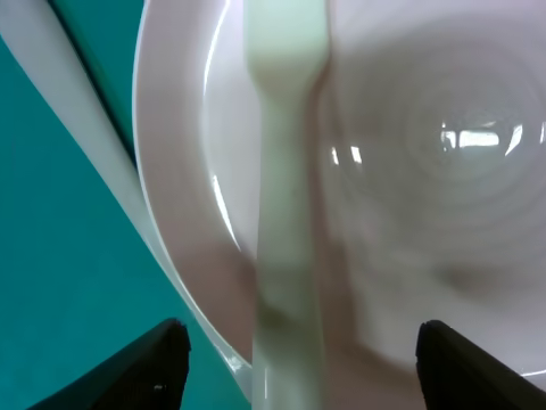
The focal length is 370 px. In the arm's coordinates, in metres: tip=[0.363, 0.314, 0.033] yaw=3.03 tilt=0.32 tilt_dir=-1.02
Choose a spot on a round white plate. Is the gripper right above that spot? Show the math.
Round white plate: pixel (493, 107)
Where the gripper would land: (309, 318)
Gap right in the image ≈ 0.049 m
Gap up in the image ≈ 0.059 m
Image right, in the arm's axes = (cos(yaw), sin(yaw)) = (cos(3.03), sin(3.03)) = (-0.994, 0.111)
Image up, in the arm's axes = (-sin(yaw), cos(yaw)) = (-0.111, -0.994)
Move = gap right × image right + gap up × image up = 0.049 × (-0.994, 0.111) + 0.059 × (-0.111, -0.994) = (-0.055, -0.053) m
Goal = tip + move = (0.363, 0.314) + (-0.055, -0.053) = (0.308, 0.261) m
Distance to move = √((-0.055)² + (-0.053)²) = 0.076 m
Lined up (within 0.02 m)? 0.076 ≥ 0.02, so no
